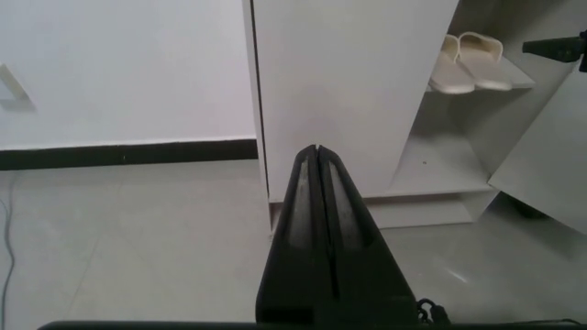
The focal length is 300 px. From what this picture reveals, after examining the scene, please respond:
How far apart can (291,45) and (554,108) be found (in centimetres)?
38.7

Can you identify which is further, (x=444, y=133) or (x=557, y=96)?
(x=444, y=133)

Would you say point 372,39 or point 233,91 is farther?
point 233,91

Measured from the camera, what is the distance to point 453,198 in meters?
0.679

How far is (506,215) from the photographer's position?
0.672 meters

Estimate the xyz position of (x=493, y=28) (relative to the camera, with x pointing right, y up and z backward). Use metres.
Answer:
(0.372, 0.252, -0.534)

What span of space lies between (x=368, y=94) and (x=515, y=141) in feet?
0.975

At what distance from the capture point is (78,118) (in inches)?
25.55

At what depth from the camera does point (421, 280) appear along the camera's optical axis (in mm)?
579

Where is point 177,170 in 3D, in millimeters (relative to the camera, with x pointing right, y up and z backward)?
(-272, -7, -726)

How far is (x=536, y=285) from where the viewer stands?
57.6cm

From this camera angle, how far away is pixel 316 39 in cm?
33.0

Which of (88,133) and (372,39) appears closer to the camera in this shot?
(372,39)

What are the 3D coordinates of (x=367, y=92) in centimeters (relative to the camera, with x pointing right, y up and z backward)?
(10.0, 9.7, -38.4)

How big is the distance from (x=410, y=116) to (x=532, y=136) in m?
0.211

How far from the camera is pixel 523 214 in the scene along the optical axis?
0.674m

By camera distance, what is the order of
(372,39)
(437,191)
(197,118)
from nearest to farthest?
(372,39) → (437,191) → (197,118)

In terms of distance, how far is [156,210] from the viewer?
0.662m

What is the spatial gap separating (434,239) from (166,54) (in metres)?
0.663

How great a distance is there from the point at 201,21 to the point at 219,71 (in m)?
0.096

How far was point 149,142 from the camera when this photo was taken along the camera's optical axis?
2.306 ft

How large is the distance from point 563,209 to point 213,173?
2.233ft

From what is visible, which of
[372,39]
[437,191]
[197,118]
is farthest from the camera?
[197,118]
